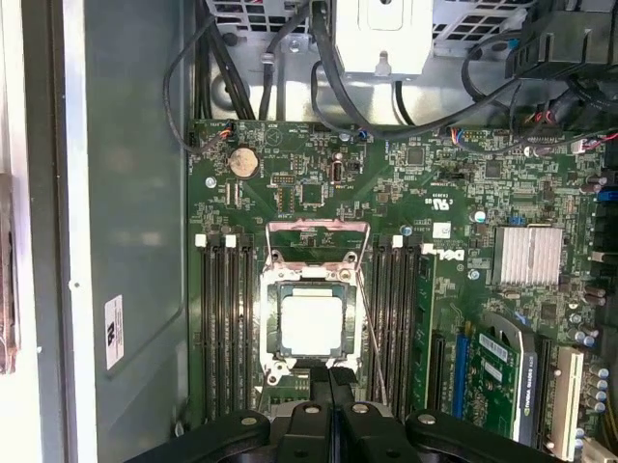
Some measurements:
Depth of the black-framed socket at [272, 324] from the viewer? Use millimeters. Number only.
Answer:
285
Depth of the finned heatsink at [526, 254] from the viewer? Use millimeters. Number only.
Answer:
279
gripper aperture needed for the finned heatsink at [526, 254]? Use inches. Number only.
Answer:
1.9
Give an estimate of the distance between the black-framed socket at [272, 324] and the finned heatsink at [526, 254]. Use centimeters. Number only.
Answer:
19.4
